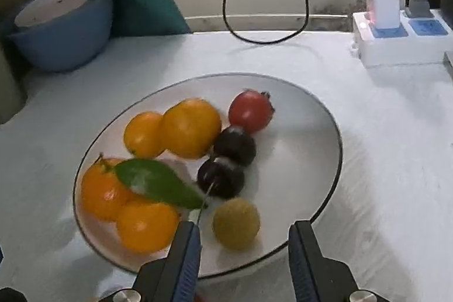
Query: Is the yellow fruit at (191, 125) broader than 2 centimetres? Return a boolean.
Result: True
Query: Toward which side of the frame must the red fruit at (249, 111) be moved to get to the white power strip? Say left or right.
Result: Right
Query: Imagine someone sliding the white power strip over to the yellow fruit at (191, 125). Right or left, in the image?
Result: Left
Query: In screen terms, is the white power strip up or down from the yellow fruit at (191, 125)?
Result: Up
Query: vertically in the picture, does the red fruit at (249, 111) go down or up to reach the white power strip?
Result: Up
